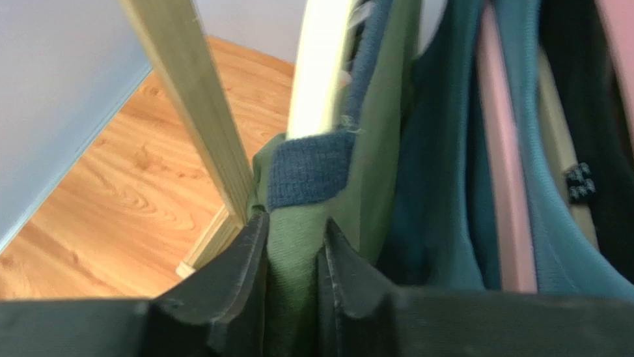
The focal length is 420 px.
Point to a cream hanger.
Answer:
(328,39)

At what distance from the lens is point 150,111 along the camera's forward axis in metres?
0.690

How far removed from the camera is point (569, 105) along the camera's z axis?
0.184 m

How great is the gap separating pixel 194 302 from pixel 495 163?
0.548 ft

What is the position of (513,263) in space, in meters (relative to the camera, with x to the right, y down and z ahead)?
(0.077, 0.034, 0.171)

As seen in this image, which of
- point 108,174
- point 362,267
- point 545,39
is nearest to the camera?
point 362,267

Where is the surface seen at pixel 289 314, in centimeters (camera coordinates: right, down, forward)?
(-0.8, 3.7, 11.5)

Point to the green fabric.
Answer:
[385,127]

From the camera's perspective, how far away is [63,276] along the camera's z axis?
1.849 ft

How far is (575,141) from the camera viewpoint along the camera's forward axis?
0.581ft

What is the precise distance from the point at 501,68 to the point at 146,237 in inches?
20.56

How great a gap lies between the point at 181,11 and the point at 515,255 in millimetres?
260

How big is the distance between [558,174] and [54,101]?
68.8cm

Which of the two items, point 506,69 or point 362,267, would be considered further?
point 506,69

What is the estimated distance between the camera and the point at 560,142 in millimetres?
178

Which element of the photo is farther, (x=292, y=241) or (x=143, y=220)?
(x=143, y=220)

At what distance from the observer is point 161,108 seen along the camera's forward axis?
0.692 m

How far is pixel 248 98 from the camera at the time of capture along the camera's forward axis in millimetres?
692

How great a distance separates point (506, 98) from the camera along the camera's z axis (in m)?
0.200
